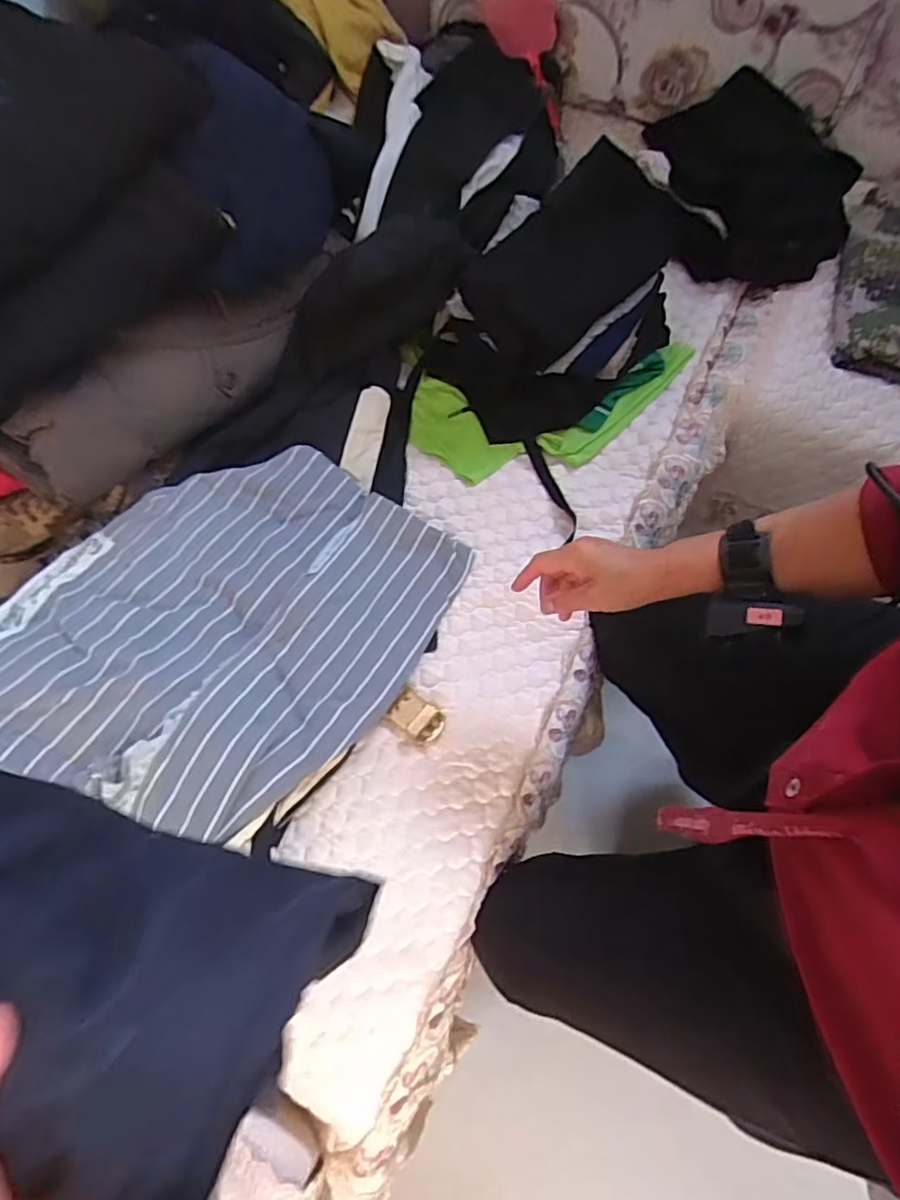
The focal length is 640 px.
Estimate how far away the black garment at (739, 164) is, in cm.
86.8
